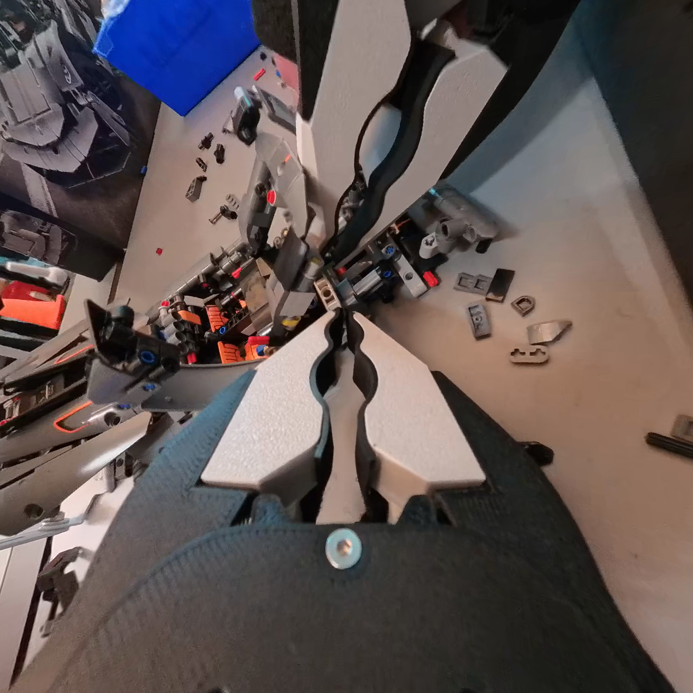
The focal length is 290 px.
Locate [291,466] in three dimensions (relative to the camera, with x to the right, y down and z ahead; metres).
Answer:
(-0.012, 0.027, 0.066)

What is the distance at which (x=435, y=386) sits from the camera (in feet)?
0.29

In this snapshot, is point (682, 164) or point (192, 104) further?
point (192, 104)

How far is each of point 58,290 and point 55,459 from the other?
408.2 cm

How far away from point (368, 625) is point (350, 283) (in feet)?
0.47

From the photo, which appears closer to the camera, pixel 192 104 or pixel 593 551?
pixel 593 551

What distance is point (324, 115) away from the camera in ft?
0.32

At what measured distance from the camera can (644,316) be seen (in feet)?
0.37

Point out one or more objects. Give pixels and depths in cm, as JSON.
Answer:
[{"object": "black axle", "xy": [671, 444], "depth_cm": 9.7}, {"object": "half-built lego model", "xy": [289, 258], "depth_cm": 12.9}, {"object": "tan beam", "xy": [325, 294], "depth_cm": 15.4}, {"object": "blue bin", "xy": [180, 49], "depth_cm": 34.8}, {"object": "pale table", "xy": [525, 393], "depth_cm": 12.6}]

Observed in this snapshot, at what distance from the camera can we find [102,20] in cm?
43.5

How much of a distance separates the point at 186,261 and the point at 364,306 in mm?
242

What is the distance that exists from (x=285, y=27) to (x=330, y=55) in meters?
0.03

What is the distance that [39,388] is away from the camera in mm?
166

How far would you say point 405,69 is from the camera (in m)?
0.09

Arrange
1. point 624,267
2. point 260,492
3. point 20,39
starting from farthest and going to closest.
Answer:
1. point 20,39
2. point 624,267
3. point 260,492

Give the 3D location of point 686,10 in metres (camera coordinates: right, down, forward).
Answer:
(0.133, -0.132, 0.114)

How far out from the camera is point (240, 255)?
195 millimetres

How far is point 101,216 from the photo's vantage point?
389 mm
